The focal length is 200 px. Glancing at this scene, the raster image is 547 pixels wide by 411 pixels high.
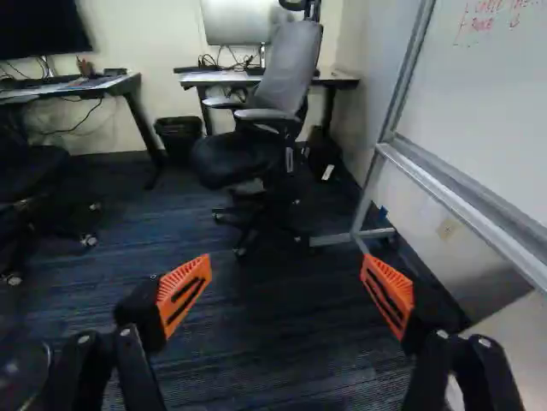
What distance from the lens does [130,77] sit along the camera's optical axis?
1461mm

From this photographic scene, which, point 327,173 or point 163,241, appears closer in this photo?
point 163,241

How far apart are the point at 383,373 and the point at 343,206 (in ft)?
3.42

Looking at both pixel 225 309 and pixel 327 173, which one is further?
pixel 327 173

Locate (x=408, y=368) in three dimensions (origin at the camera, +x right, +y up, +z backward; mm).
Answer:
(505, -606, -789)

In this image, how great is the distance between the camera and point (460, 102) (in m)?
0.53

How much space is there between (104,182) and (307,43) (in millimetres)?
1931

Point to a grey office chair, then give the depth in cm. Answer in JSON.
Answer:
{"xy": [286, 77], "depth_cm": 88.0}

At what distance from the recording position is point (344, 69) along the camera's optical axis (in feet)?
5.50

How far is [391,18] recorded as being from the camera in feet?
3.66

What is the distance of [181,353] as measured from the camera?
82.7 centimetres

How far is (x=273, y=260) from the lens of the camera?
116.9cm

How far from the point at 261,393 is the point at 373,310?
23.16 inches

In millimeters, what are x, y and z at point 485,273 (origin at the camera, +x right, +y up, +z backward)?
(773, -220, -749)

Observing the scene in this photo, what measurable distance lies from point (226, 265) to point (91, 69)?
1.85 metres

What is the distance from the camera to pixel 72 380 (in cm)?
8.1

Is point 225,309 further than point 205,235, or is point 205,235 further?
point 205,235

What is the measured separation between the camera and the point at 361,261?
1166mm
